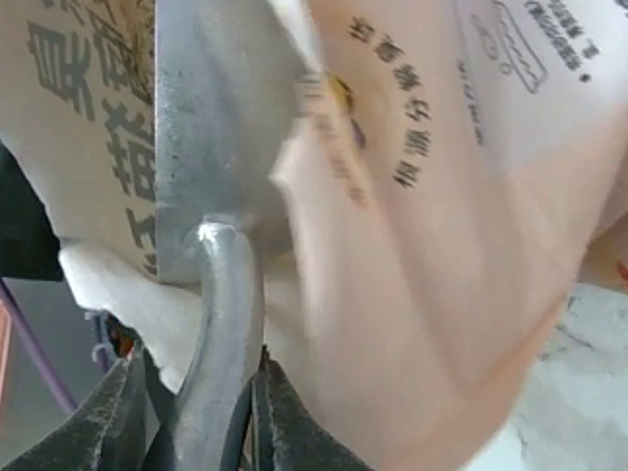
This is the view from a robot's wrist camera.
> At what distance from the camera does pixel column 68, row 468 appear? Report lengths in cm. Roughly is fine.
roughly 9 cm
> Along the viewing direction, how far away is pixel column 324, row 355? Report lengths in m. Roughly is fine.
roughly 0.13 m
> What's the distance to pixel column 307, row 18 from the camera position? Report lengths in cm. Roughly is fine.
roughly 14 cm
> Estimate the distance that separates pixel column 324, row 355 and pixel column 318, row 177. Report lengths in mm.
roughly 31 mm
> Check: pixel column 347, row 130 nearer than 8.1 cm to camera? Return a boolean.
false
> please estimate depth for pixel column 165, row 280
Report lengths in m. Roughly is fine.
roughly 0.15 m
